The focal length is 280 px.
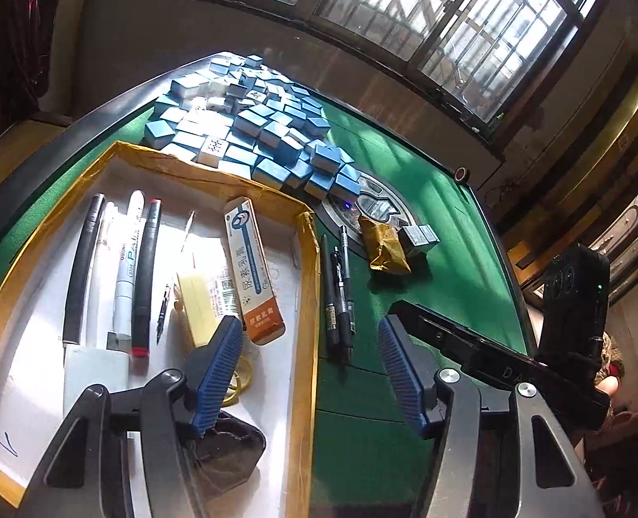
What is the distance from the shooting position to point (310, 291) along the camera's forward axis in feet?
0.756

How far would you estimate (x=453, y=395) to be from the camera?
0.230ft

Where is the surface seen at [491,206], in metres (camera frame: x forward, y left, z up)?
(1.597, -1.145, 0.332)

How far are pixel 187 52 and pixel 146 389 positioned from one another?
1.584 metres

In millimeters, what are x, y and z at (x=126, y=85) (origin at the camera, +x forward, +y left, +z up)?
(1099, 1088, 978)

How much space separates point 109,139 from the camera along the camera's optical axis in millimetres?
269

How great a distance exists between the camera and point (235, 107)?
38.5 centimetres

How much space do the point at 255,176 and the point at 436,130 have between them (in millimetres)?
1355

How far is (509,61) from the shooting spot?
102.7 centimetres

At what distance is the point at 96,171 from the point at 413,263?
416 mm

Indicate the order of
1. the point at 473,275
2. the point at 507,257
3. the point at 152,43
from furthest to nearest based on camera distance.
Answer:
the point at 152,43 > the point at 507,257 > the point at 473,275

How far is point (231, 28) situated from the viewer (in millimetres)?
980

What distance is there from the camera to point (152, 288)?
0.198 meters

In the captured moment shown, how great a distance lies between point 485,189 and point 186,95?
1738mm

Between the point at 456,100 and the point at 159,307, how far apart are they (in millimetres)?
1632

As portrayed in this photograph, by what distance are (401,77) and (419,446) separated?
1460 millimetres

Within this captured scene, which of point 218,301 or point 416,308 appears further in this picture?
point 218,301

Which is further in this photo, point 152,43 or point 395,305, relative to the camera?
point 152,43

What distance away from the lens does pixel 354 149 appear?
0.549m

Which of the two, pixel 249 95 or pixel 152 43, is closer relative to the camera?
pixel 249 95

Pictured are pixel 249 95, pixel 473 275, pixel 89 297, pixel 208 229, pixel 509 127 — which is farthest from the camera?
pixel 509 127

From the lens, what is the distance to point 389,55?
1147 millimetres

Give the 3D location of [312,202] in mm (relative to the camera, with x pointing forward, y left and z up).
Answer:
(377, 9, 77)
